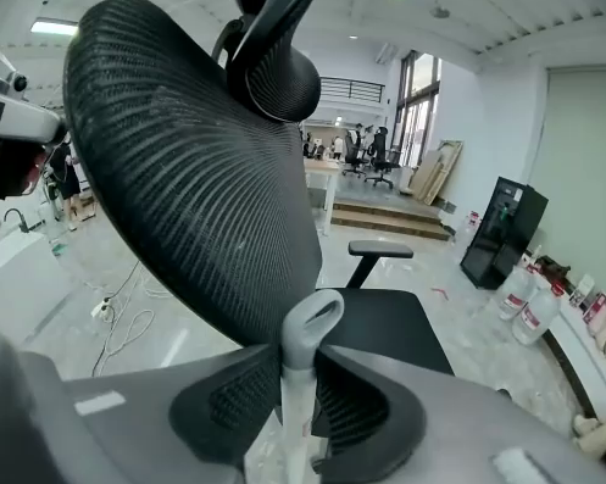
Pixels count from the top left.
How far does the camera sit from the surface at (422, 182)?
304.5 cm
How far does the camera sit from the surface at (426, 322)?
57.4 cm
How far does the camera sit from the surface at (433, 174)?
280.1 cm
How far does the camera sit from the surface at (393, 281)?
146.2 cm
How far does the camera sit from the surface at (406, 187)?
347.4 cm
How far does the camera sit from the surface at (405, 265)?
168.6 cm
